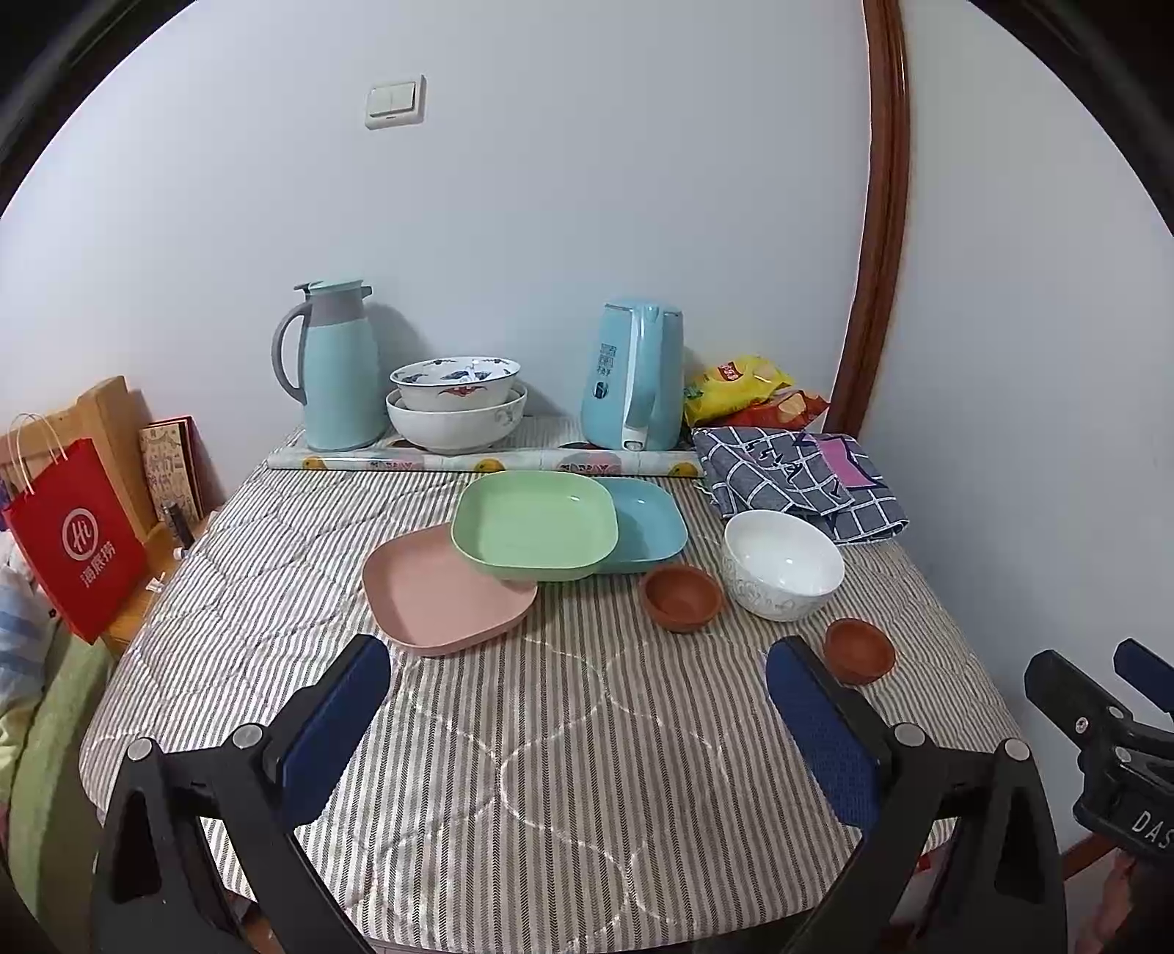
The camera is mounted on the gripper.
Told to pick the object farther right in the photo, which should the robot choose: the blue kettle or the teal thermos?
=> The blue kettle
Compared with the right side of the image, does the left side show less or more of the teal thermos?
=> More
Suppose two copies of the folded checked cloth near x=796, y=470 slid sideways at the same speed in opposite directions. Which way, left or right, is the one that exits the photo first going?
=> Right
